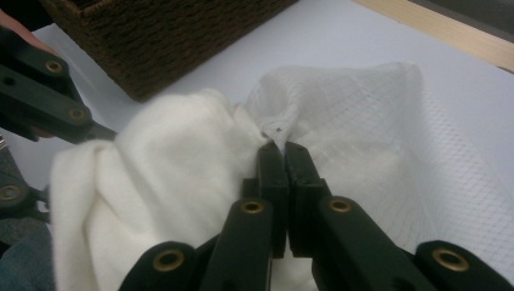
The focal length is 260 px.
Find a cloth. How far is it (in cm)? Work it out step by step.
Position in the image: (164, 164)
Opposite edges: (52, 241), (257, 128)
Apparent size = √((257 − 52)² + (241 − 128)²) = 234 px
Actual size ≈ 9.6 cm
Distance = focal length × actual size ÷ apparent size = 260 × 9.6 ÷ 234 = 10.7 cm
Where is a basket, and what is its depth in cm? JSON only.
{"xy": [170, 36], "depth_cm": 28.8}
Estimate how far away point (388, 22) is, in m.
0.373
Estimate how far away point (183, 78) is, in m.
0.334
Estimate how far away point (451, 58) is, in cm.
32.9
